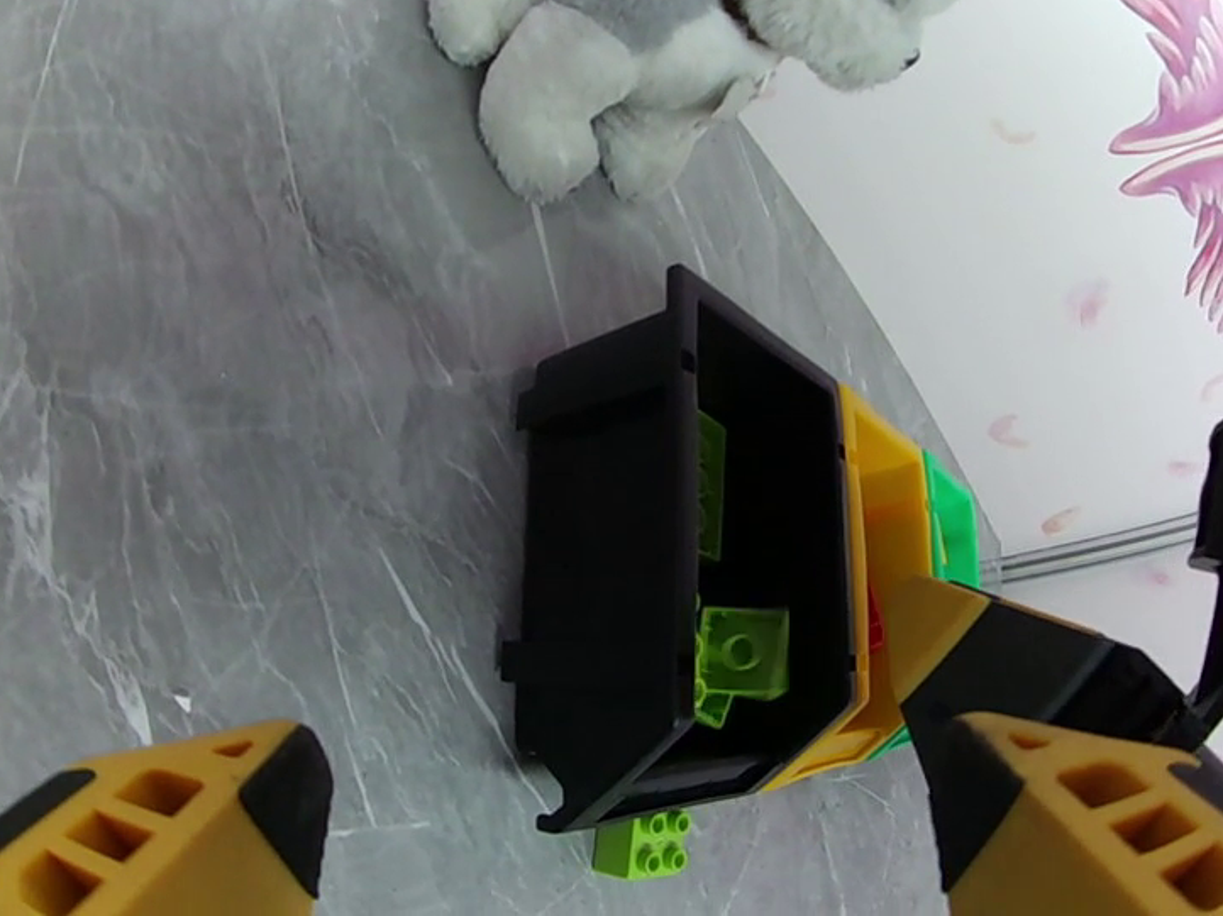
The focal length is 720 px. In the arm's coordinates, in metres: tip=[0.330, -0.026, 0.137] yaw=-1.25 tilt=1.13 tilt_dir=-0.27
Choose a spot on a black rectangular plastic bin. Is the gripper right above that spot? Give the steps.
Black rectangular plastic bin: pixel (600, 667)
Spot straight below the gripper: (284, 700)
Offset right in the image ≈ 0.076 m
Offset up in the image ≈ 0.017 m
Image right, in the arm's axes = (cos(yaw), sin(yaw)) = (cos(-1.25), sin(-1.25)) = (0.315, -0.949)
Image up, in the arm's axes = (-sin(yaw), cos(yaw)) = (0.949, 0.315)
Move = offset right × image right + offset up × image up = 0.076 × (0.315, -0.949) + 0.017 × (0.949, 0.315) = (0.040, -0.067) m
Target = tip + move = (0.330, -0.026) + (0.040, -0.067) = (0.370, -0.093) m
Length of the move = √(0.040² + (-0.067)²) = 0.078 m
Lined up (within 0.02 m)? 0.078 ≥ 0.02, so no
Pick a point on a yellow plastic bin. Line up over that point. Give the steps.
Yellow plastic bin: pixel (886, 471)
Spot straight below the gripper: (284, 700)
Offset right in the image ≈ 0.305 m
Offset up in the image ≈ 0.126 m
Image right, in the arm's axes = (cos(yaw), sin(yaw)) = (cos(-1.25), sin(-1.25)) = (0.315, -0.949)
Image up, in the arm's axes = (-sin(yaw), cos(yaw)) = (0.949, 0.315)
Move = offset right × image right + offset up × image up = 0.305 × (0.315, -0.949) + 0.126 × (0.949, 0.315) = (0.216, -0.250) m
Target = tip + move = (0.330, -0.026) + (0.216, -0.250) = (0.546, -0.276) m
Length of the move = √(0.216² + (-0.250)²) = 0.330 m
Already lined up (within 0.02 m)? 0.330 ≥ 0.02, so no
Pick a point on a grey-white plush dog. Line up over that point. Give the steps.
Grey-white plush dog: pixel (637, 12)
Spot straight below the gripper: (284, 700)
Offset right in the image ≈ 0.043 m
Offset up in the image ≈ 0.232 m
Image right, in the arm's axes = (cos(yaw), sin(yaw)) = (cos(-1.25), sin(-1.25)) = (0.315, -0.949)
Image up, in the arm's axes = (-sin(yaw), cos(yaw)) = (0.949, 0.315)
Move = offset right × image right + offset up × image up = 0.043 × (0.315, -0.949) + 0.232 × (0.949, 0.315) = (0.234, 0.032) m
Target = tip + move = (0.330, -0.026) + (0.234, 0.032) = (0.564, 0.006) m
Length of the move = √(0.234² + 0.032²) = 0.236 m
Already lined up (within 0.02 m)? 0.236 ≥ 0.02, so no
